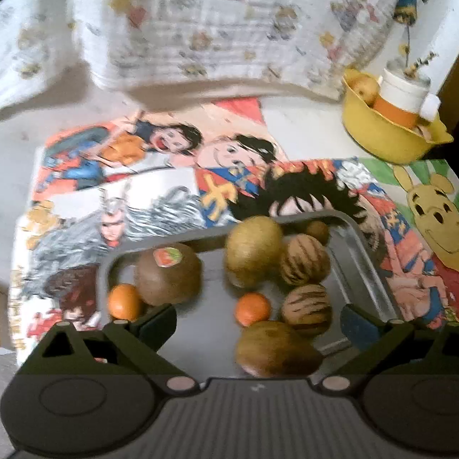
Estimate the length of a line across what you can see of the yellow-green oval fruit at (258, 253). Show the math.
Physical span ≈ 5.5 cm
Edge pixels: (224, 253), (282, 253)
Span in pixels = 282 − 224 = 58 px
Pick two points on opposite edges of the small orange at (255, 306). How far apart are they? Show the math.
Physical span ≈ 3.5 cm
Edge pixels: (234, 314), (270, 302)
Span in pixels = √((270 − 234)² + (314 − 302)²) = 38 px
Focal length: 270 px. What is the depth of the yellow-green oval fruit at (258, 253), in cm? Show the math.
Depth = focal length × physical span ÷ span in pixels = 270 × 5.5 ÷ 58 = 25.6 cm
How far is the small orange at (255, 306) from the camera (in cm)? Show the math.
Depth = focal length × physical span ÷ span in pixels = 270 × 3.5 ÷ 38 = 24.9 cm
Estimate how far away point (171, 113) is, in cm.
38.7
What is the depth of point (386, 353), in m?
0.071
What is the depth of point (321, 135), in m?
0.425
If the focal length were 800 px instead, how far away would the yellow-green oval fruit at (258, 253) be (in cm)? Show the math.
Depth = focal length × physical span ÷ span in pixels = 800 × 5.5 ÷ 58 = 75.9 cm
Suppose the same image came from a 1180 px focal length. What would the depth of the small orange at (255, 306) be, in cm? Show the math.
Depth = focal length × physical span ÷ span in pixels = 1180 × 3.5 ÷ 38 = 108.7 cm
